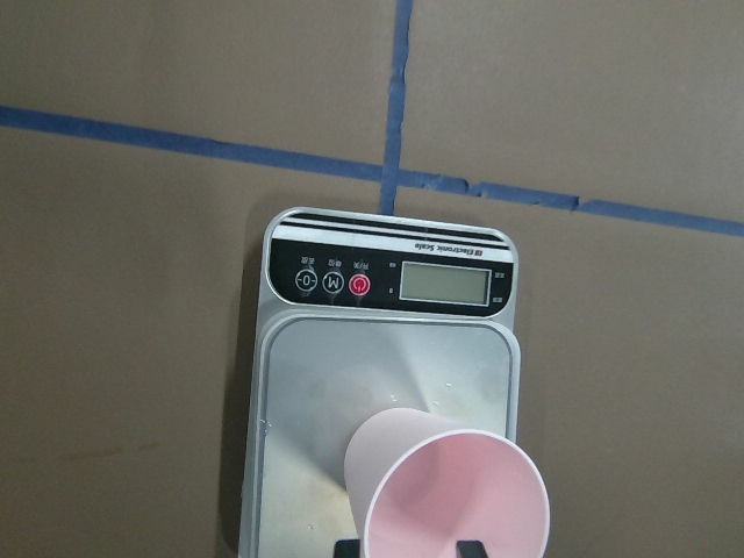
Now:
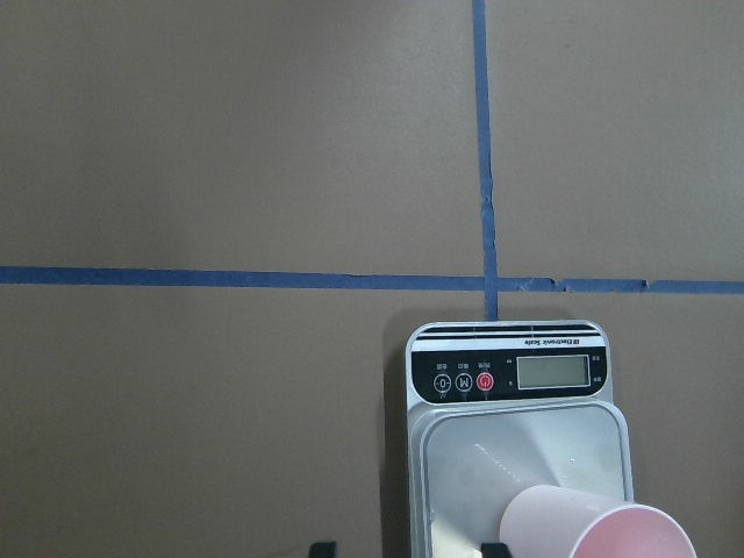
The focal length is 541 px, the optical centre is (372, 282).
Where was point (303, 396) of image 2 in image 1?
[138, 277]
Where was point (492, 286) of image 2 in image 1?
[391, 178]
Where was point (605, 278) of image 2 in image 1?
[530, 188]
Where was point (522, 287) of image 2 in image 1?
[428, 185]
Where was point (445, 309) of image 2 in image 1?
[329, 198]
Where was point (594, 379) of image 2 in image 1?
[494, 299]
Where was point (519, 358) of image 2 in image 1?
[405, 263]
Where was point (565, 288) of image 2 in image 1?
[480, 194]
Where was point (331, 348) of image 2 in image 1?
[180, 224]
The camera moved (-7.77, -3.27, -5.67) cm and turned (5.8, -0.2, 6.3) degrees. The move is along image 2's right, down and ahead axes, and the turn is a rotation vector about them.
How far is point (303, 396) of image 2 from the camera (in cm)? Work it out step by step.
Same point in image 1: (138, 277)
Lens distortion: small
With the camera's turn undone = (138, 277) rotated by (-5.8, 0.2, -6.3) degrees = (143, 358)
Shift in x = 143 - 303 = -160 px
Pixels from centre = 143 - 372 = -229 px
Depth = (focal length × move right - pixels from centre × move ahead) / shift = (541 × (-7.77) - (-229) × (-5.67)) / (-160) = (-4203.57 - 1298.43) / (-160) = -5502 / (-160) = 34.4 cm
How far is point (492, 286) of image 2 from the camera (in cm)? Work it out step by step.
Same point in image 1: (391, 178)
Lens distortion: small
With the camera's turn undone = (391, 178) rotated by (-5.8, 0.2, -6.3) degrees = (384, 232)
Shift in x = 384 - 492 = -108 px
Pixels from centre = 384 - 372 = 12 px
Depth = (focal length × move right - pixels from centre × move ahead) / shift = (541 × (-7.77) - 12 × (-5.67)) / (-108) = (-4203.57 - (-68.04)) / (-108) = -4135.53 / (-108) = 38.3 cm
